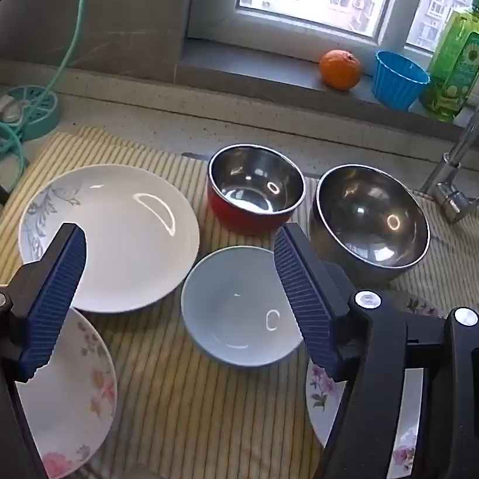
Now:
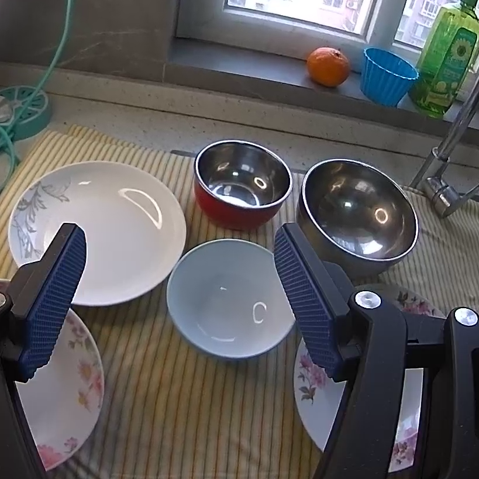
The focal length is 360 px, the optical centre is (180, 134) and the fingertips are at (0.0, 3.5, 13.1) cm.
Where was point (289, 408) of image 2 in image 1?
[300, 415]
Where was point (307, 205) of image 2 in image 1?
[320, 211]
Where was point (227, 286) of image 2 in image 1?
[241, 293]
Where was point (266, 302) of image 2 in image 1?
[279, 309]
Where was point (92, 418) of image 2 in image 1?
[104, 426]
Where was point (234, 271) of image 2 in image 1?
[247, 277]
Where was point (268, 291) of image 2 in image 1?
[279, 297]
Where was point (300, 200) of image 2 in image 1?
[313, 206]
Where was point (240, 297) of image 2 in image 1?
[253, 304]
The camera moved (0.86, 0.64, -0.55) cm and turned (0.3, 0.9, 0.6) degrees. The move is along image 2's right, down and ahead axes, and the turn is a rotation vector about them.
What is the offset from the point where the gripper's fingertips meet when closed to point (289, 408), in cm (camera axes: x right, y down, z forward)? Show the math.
In image 1: (300, 415)
Lens distortion: too large to triangulate
Depth ≈ 23.7 cm
Right of the camera ≈ 9.5 cm
Down from the camera ≈ 23.9 cm
Offset = (right, down, depth) - fingertips = (9.5, 23.9, 23.7) - (0.0, 3.5, 13.1) = (9.5, 20.4, 10.6) cm
Between the fingers? no
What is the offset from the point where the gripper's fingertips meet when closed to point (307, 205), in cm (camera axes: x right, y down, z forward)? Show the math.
In image 1: (320, 211)
Lens distortion: too large to triangulate
Depth ≈ 33.4 cm
Right of the camera ≈ 12.5 cm
Down from the camera ≈ 7.0 cm
Offset = (right, down, depth) - fingertips = (12.5, 7.0, 33.4) - (0.0, 3.5, 13.1) = (12.5, 3.5, 20.3) cm
Between the fingers? no
